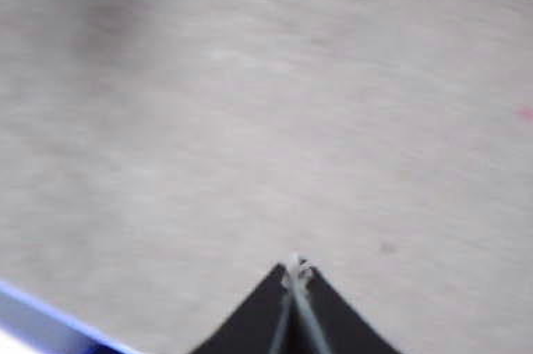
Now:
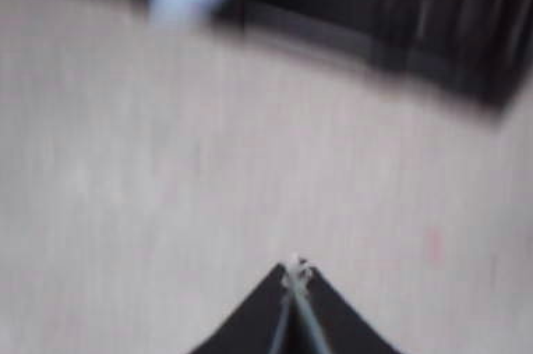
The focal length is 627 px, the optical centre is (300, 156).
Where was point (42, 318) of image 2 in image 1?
[182, 163]
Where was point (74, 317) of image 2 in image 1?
[208, 164]
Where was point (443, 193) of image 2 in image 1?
out of view
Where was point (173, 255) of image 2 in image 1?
[292, 119]
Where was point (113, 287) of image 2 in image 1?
[241, 142]
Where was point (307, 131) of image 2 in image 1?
[413, 21]
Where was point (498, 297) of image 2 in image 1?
out of view
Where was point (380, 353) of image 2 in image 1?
on the gripper
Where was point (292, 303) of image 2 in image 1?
on the gripper
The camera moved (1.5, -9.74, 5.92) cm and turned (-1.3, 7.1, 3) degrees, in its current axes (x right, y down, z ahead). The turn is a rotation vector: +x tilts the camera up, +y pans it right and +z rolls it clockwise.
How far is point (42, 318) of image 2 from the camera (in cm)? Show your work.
Same point in image 1: (182, 163)
Lens distortion: small
With the camera's turn undone = (182, 163) rotated by (1.3, -7.1, -3) degrees = (99, 157)
Shift in y = 157 - 318 = -161 px
Pixels from centre = 157 - 156 = 1 px
Depth = (focal length × move down - pixels from centre × move ahead) / shift = (627 × (-9.74) - 1 × 5.92) / (-161) = (-6106.98 - 5.92) / (-161) = -6112.9 / (-161) = 38.0 cm
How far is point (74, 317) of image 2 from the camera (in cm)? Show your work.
Same point in image 1: (208, 164)
Lens distortion: small
With the camera's turn undone = (208, 164) rotated by (1.3, -7.1, -3) degrees = (127, 157)
Shift in y = 157 - 317 = -160 px
Pixels from centre = 157 - 156 = 1 px
Depth = (focal length × move down - pixels from centre × move ahead) / shift = (627 × (-9.74) - 1 × 5.92) / (-160) = (-6106.98 - 5.92) / (-160) = -6112.9 / (-160) = 38.2 cm
